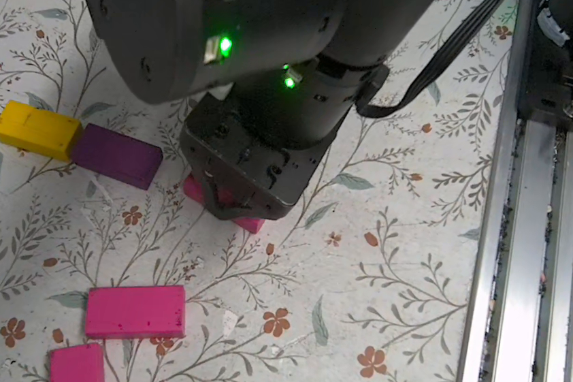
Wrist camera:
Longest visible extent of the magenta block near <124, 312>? 6.0 centimetres.
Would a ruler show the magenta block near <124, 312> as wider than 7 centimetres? No.
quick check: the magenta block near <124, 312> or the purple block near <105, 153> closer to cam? The magenta block.
